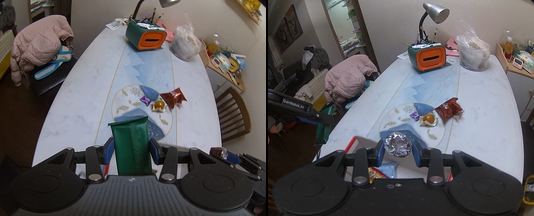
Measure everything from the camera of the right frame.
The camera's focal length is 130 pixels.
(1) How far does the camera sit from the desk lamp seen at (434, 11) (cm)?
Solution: roughly 62 cm
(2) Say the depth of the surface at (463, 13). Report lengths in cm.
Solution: roughly 72 cm
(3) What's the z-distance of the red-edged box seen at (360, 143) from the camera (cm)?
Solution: roughly 37 cm
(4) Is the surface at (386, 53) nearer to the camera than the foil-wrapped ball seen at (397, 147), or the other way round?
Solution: the foil-wrapped ball seen at (397, 147)
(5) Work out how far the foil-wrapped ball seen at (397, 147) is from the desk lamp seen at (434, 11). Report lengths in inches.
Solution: roughly 33 in
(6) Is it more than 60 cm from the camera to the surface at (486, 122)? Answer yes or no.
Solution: no
